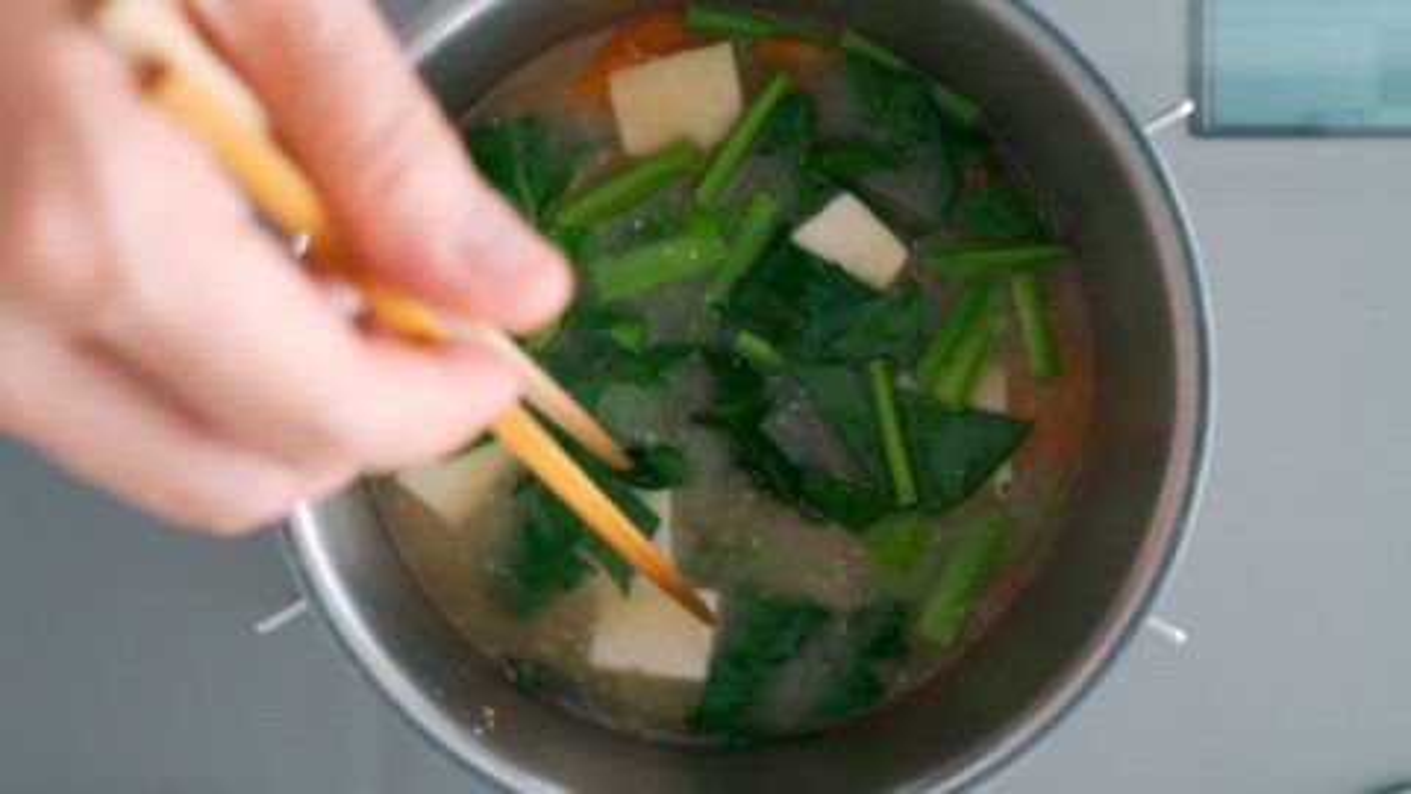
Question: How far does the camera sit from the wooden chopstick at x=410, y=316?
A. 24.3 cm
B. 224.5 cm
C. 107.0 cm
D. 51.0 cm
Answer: D

